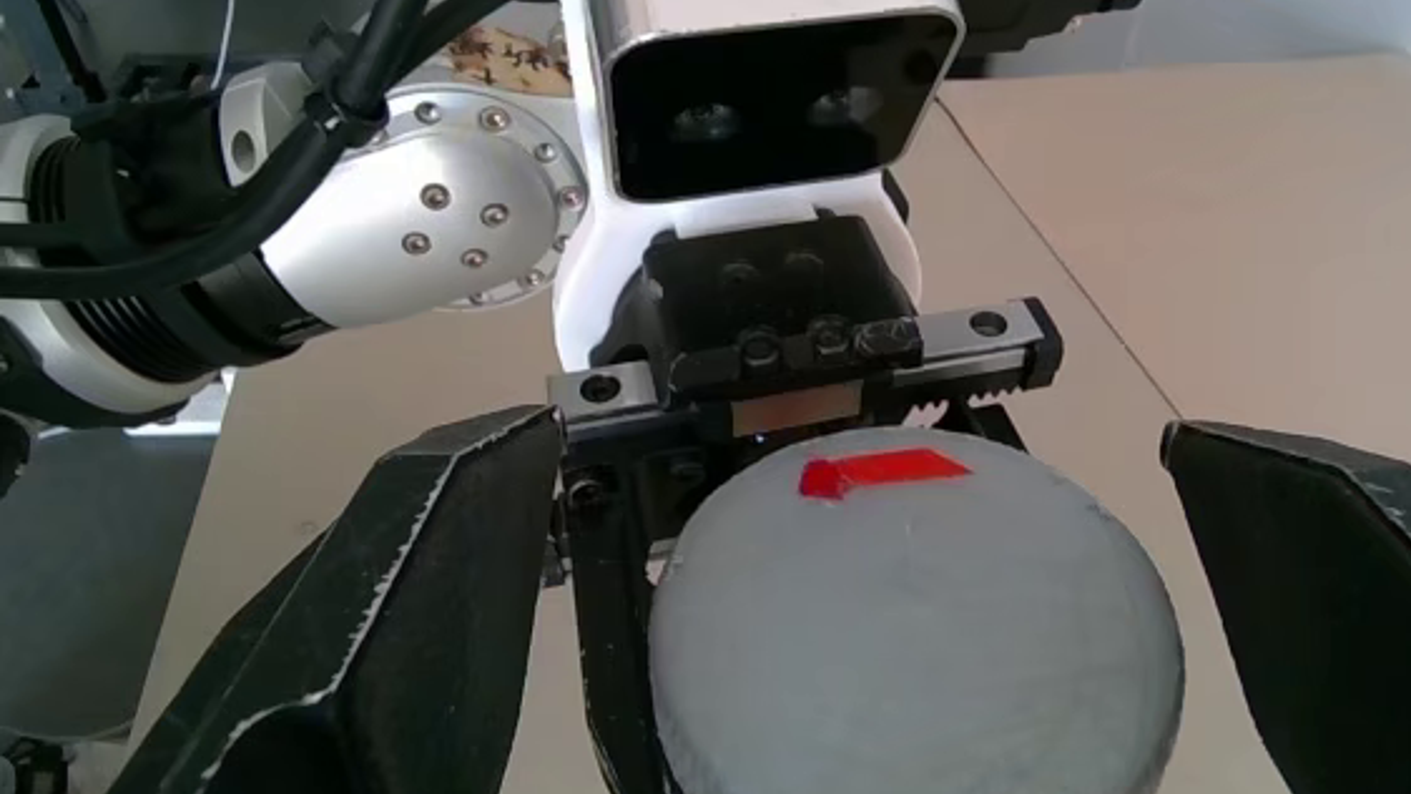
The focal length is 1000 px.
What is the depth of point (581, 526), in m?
0.128
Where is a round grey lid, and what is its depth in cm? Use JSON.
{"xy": [917, 677], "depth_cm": 8.0}
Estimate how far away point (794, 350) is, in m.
0.134
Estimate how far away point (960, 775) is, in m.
0.074
